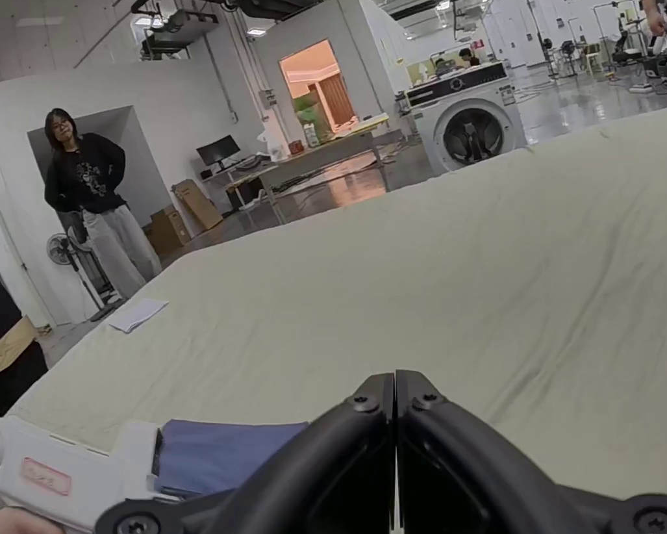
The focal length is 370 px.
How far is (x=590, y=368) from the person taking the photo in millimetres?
281

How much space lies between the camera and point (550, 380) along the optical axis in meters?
0.297

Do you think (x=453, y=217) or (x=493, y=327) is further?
(x=453, y=217)

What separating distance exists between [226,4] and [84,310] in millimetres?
5276

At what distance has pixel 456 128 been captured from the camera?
1.928 meters

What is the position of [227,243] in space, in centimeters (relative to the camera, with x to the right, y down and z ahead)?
(-40.5, -8.0, 138.2)

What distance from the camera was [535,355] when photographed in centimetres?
33.3

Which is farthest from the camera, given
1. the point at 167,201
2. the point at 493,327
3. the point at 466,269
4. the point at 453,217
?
the point at 167,201

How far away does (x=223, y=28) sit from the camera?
5.846 m

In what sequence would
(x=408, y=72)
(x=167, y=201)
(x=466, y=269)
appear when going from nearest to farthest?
(x=466, y=269)
(x=167, y=201)
(x=408, y=72)

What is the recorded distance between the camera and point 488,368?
352 millimetres

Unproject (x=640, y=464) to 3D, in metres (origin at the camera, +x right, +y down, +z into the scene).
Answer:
(0.210, 0.157, 0.182)

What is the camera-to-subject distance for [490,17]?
6.218 meters

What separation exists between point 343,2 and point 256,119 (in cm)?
276.9

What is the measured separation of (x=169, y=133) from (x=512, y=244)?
6280mm

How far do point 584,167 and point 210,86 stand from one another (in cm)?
728.9

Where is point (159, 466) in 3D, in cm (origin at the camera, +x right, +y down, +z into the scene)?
(-23.6, 26.4, 41.7)

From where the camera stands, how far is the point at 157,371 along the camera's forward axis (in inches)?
25.72

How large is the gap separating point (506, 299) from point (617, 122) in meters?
0.855

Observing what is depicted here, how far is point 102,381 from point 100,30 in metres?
8.494

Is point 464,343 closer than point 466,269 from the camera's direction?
Yes

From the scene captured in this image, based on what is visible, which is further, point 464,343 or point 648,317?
point 464,343

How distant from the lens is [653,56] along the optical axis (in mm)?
3212
